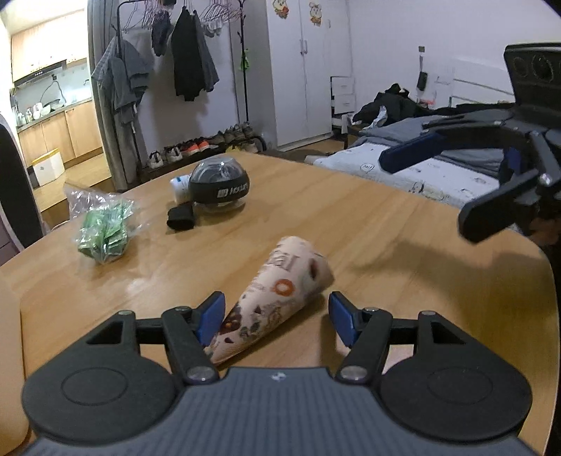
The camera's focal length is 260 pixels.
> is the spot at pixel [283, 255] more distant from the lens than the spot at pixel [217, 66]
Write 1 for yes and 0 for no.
0
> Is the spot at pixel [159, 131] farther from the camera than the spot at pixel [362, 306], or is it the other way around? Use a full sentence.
Depth comparison of the spot at pixel [159, 131] and the spot at pixel [362, 306]: the farther is the spot at pixel [159, 131].
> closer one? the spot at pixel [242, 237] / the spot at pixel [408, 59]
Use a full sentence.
Comparing how far the spot at pixel [242, 237] and the spot at pixel [408, 59] are from the camera, the nearer is the spot at pixel [242, 237].
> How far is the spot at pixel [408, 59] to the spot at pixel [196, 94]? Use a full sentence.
The 3D distance between the spot at pixel [408, 59] and the spot at pixel [196, 94] comes to 2.04 m.
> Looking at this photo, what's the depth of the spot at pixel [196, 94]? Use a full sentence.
The spot at pixel [196, 94] is at a depth of 1.79 m.
